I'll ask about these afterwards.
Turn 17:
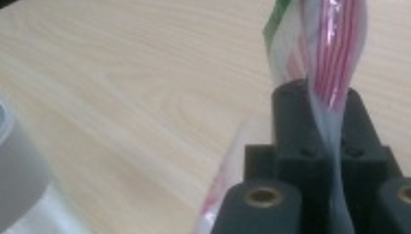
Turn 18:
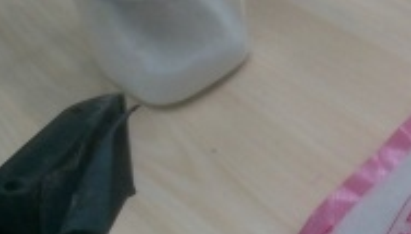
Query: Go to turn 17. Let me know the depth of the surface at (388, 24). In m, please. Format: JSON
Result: {"result_m": 0.373}
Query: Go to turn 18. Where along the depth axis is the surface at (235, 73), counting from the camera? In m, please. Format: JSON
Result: {"result_m": 0.259}
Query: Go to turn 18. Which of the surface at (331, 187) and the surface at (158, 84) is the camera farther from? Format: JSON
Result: {"result": "surface at (158, 84)"}
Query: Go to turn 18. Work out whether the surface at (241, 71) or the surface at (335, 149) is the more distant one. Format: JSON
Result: {"result": "surface at (241, 71)"}
